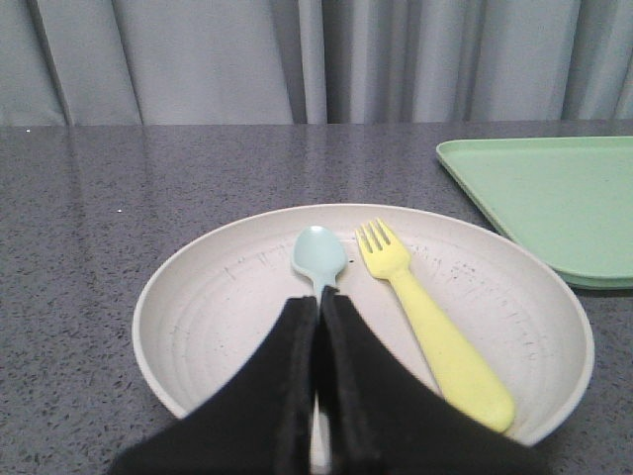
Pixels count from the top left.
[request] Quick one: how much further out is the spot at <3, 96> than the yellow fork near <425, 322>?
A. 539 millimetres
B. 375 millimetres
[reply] B
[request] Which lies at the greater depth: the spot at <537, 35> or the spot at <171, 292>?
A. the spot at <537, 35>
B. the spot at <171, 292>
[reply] A
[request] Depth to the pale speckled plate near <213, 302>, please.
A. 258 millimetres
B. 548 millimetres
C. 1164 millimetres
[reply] A
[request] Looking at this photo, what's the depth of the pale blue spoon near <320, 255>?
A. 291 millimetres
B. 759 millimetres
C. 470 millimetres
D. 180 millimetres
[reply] A
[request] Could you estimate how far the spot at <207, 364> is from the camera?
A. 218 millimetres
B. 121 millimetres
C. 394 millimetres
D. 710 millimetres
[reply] A
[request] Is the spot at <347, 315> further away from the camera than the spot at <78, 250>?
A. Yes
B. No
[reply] B
